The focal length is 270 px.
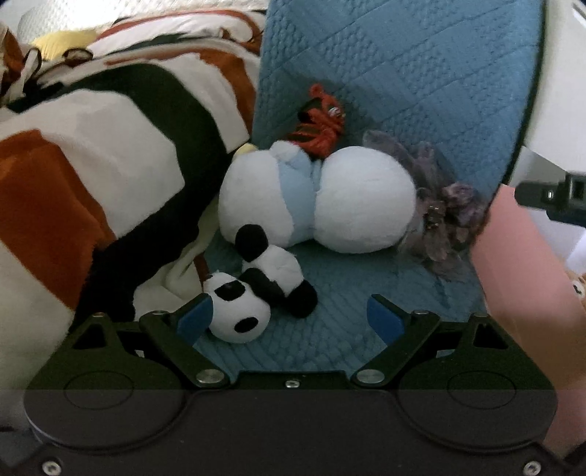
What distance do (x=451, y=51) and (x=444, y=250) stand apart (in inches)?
10.43

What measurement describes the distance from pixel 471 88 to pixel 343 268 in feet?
0.960

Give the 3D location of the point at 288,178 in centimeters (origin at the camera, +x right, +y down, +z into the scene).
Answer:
(-0.6, -6.1, 27.5)

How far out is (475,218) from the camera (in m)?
0.322

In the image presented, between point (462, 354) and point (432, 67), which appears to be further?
point (432, 67)

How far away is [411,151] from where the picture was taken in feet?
1.103

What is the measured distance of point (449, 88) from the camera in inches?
10.65

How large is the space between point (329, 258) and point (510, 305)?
232 millimetres

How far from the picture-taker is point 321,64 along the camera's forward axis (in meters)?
0.296

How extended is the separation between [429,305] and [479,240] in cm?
13.9

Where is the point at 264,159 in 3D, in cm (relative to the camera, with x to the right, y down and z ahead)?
(-3.1, -8.2, 27.3)

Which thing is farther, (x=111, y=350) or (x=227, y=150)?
(x=227, y=150)

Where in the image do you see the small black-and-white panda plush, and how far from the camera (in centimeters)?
(250, 295), 21.4 centimeters

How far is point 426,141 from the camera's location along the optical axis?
0.322 metres

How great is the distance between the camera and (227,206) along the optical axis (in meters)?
0.272

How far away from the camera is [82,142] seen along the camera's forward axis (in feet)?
0.554

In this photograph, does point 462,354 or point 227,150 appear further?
point 227,150

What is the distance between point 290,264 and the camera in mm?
256
